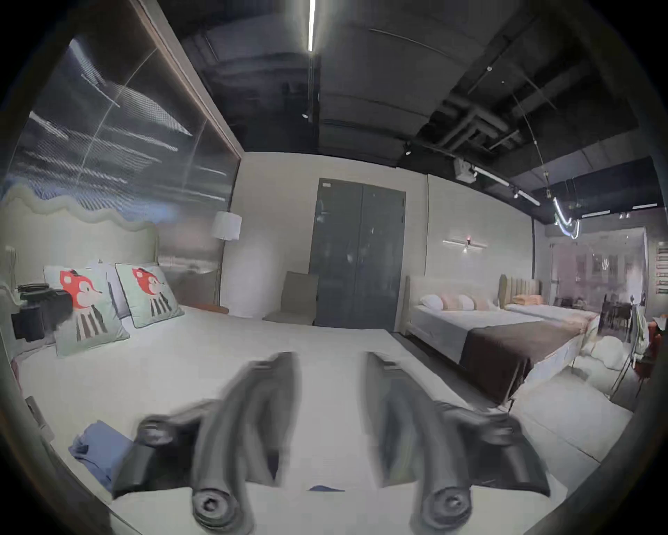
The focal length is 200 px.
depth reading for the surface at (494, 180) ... 291 centimeters
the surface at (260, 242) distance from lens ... 280 centimeters
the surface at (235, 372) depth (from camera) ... 60 centimeters
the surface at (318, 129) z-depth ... 235 centimeters
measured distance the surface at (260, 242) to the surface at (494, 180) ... 464 centimeters
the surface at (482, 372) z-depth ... 118 centimeters
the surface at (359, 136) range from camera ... 236 centimeters
